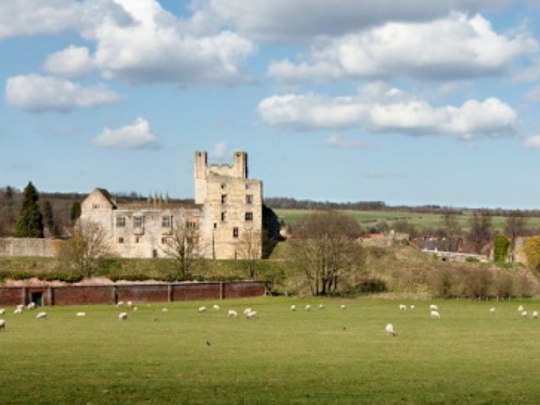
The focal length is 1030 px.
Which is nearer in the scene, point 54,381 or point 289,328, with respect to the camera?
point 54,381

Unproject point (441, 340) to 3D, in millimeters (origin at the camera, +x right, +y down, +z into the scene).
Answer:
(6965, 5625, 41740)

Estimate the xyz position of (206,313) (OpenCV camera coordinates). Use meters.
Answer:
(-3.77, 6.76, 64.74)

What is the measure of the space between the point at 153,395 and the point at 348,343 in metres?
17.4

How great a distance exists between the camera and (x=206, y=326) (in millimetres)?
50540

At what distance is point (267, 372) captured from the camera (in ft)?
92.6

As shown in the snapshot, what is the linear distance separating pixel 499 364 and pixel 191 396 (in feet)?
38.6

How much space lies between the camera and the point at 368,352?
116 ft

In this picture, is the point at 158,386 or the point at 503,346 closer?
the point at 158,386

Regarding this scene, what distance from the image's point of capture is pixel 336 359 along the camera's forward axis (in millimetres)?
32354

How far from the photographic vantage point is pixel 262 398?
22974 mm

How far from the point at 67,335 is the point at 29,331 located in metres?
3.33

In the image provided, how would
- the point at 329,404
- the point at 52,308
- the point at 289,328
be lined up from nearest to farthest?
1. the point at 329,404
2. the point at 289,328
3. the point at 52,308

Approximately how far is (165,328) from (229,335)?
611 cm

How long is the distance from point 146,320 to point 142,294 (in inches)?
862

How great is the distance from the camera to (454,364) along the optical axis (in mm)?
31006

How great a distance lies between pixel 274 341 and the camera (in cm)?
4025

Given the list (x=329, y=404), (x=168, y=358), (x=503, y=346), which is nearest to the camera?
(x=329, y=404)

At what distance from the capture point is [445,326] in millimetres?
51342

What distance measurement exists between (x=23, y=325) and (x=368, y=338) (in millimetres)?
17078

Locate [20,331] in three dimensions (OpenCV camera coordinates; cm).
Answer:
(-1022, 533, 4527)

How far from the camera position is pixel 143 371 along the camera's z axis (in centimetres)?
2812

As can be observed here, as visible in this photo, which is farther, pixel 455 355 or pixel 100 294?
pixel 100 294
